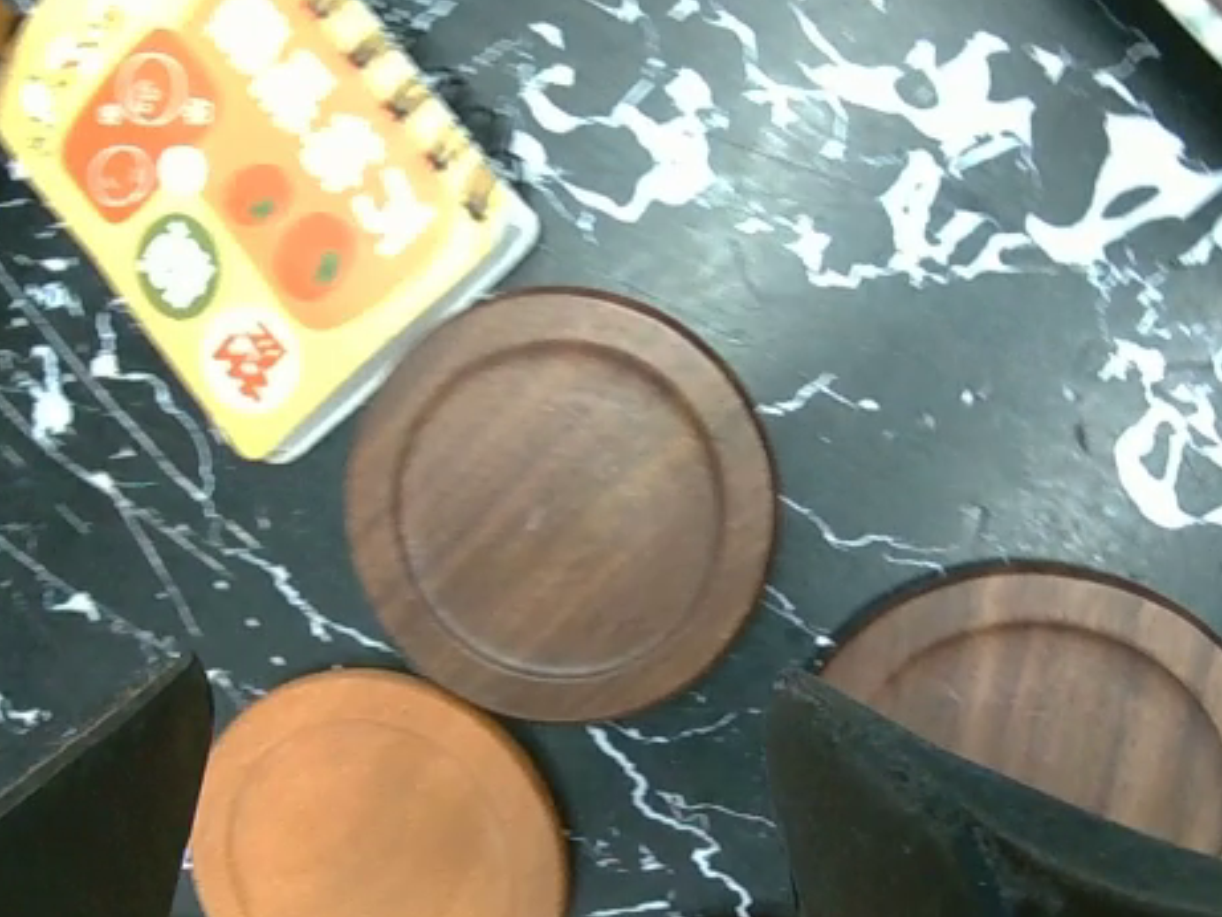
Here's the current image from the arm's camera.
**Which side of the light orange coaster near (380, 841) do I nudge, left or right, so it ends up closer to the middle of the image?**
left

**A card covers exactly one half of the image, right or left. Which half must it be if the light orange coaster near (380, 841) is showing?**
right

